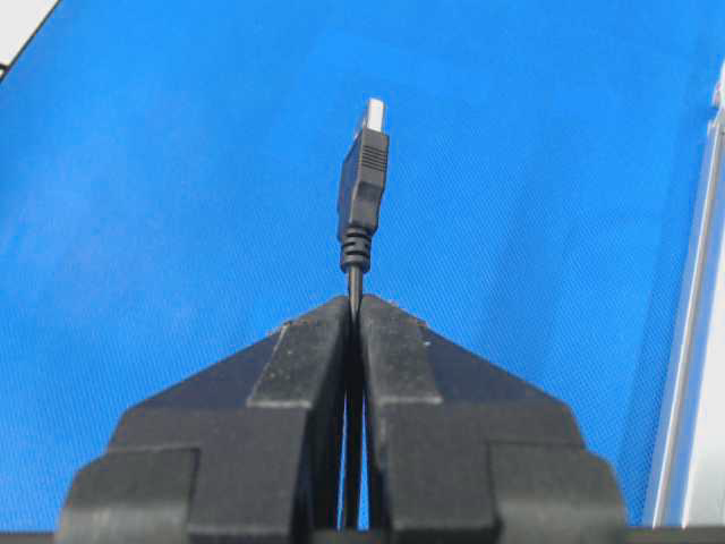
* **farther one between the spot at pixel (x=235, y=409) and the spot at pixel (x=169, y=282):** the spot at pixel (x=169, y=282)
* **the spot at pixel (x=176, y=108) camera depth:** 27.1 centimetres
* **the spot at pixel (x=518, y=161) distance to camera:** 27.2 centimetres
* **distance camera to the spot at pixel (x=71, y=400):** 22.5 centimetres
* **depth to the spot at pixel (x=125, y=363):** 23.1 centimetres
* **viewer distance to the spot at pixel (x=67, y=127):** 26.5 centimetres
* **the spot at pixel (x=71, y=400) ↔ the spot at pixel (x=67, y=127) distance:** 10.2 centimetres
